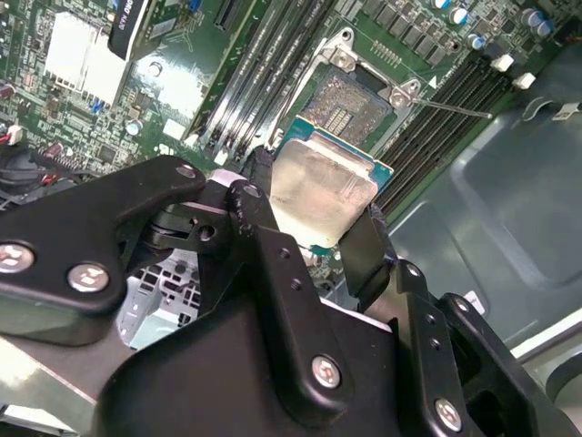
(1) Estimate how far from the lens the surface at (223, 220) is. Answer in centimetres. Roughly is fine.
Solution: It's 11 centimeters away.
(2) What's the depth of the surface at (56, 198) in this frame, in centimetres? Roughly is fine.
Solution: The surface at (56, 198) sits about 7 centimeters away.
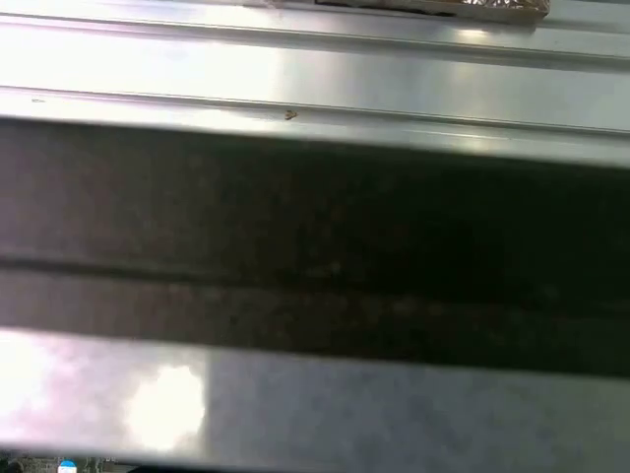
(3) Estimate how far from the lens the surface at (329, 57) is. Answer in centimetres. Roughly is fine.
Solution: It's 20 centimeters away.
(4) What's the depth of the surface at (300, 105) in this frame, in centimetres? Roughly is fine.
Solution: The surface at (300, 105) sits about 20 centimeters away.
